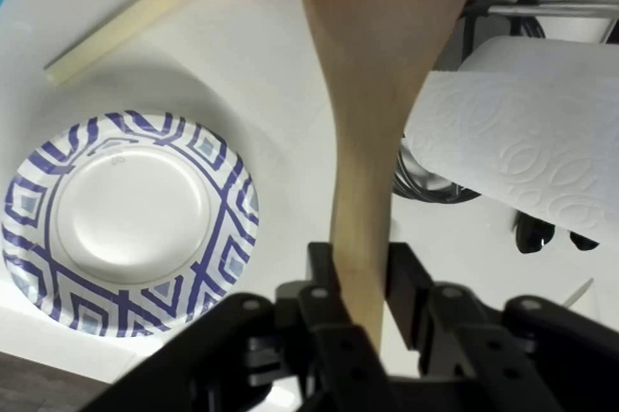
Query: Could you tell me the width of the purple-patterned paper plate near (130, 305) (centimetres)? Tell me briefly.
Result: Something like 14.9 centimetres.
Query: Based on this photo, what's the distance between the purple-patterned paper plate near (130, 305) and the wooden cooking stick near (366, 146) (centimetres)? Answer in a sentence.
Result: They're about 21.8 centimetres apart.
